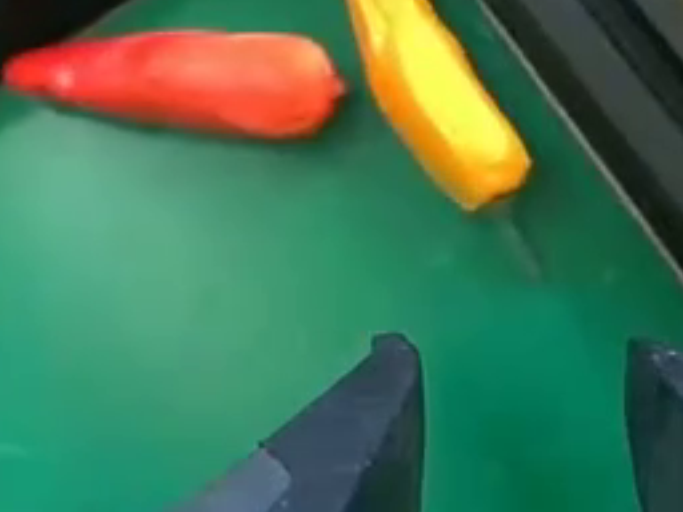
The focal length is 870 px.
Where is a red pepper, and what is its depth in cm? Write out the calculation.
Location: (246, 84)
Edges: (173, 33), (173, 126)
Apparent span = 126 - 33 = 93 px
Physical span ≈ 1.5 cm
Distance = focal length * physical span / apparent span = 870 * 1.5 / 93 = 14.0 cm
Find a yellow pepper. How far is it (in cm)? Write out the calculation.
Location: (436, 105)
Edges: (371, 87), (454, 39)
Apparent span = sqrt((454 - 371)^2 + (87 - 39)^2) = 96 px
Physical span ≈ 1.4 cm
Distance = focal length * physical span / apparent span = 870 * 1.4 / 96 = 12.7 cm
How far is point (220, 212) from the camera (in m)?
0.140
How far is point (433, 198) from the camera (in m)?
0.138
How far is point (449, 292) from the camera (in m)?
0.134
